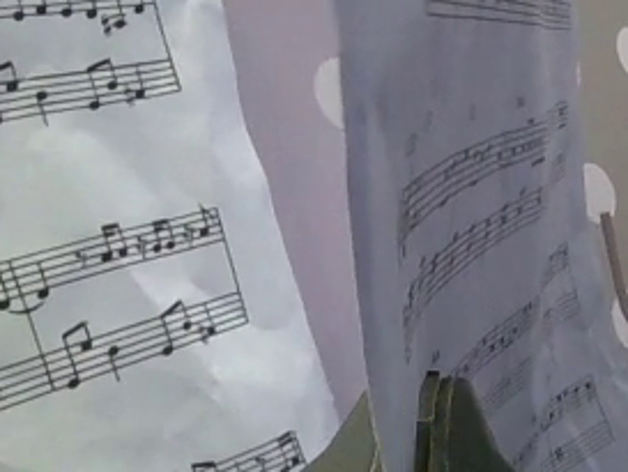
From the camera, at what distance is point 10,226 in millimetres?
183

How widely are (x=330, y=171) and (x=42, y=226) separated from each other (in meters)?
0.08

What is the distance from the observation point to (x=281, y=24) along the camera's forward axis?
9.28 inches

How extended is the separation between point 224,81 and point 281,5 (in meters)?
0.04

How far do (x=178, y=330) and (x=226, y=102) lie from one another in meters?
0.05

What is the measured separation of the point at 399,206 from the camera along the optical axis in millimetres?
106

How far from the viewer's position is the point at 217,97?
0.690 ft

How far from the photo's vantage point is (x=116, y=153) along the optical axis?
7.76 inches

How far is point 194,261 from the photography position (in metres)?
0.20

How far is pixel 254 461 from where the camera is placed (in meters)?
0.20

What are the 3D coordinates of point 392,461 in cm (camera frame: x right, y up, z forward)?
(0.9, -2.5, 9.7)

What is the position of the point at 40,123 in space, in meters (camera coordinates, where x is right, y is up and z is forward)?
(-0.053, 0.022, 0.190)

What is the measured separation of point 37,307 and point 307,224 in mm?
71

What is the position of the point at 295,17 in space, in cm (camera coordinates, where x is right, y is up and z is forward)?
(-0.4, 5.6, 23.9)

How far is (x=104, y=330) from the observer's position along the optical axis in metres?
0.19

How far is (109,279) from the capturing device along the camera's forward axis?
191 mm
